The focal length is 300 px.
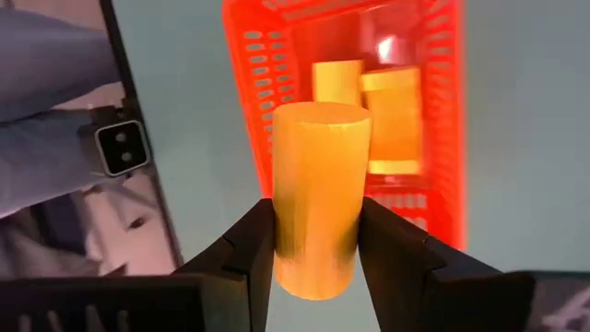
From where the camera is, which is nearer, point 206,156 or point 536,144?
point 536,144

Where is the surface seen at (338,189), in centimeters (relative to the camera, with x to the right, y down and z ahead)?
(1.2, 0.6, 8.2)

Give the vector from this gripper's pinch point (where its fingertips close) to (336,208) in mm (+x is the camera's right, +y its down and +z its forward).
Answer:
(1, -6, -24)

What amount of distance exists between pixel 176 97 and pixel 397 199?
20.0 cm

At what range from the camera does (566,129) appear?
0.167 meters

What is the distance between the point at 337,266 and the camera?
9.3cm

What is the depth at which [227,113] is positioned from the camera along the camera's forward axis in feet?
0.809

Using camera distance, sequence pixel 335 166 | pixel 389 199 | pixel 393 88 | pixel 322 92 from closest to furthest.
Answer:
pixel 335 166
pixel 393 88
pixel 322 92
pixel 389 199

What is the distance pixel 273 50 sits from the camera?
0.635ft

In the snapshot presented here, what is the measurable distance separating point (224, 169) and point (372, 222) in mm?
199

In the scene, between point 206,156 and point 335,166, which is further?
point 206,156

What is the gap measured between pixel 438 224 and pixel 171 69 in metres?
0.234

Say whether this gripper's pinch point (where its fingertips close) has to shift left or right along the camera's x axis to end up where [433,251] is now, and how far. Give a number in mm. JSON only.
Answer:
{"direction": "right", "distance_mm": 21}

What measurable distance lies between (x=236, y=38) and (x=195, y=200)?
17.7 centimetres

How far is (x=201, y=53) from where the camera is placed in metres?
0.237

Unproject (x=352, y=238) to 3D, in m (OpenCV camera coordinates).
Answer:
(0.018, 0.022, 0.093)

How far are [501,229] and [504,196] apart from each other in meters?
0.023

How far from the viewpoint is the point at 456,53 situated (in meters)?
0.130

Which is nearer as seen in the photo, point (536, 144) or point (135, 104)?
point (536, 144)

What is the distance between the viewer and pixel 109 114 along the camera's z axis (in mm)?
260

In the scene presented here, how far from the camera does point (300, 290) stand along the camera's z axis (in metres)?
0.095

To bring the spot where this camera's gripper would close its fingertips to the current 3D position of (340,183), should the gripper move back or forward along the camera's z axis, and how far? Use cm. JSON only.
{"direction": "back", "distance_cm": 2.7}

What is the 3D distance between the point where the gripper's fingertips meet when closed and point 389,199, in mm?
116

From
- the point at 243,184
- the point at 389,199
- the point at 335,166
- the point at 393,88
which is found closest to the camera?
the point at 335,166

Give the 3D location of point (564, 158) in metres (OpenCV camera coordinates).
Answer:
(0.157, -0.004, 0.172)

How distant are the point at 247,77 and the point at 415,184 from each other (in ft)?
0.423

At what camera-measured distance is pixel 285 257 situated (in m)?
0.094
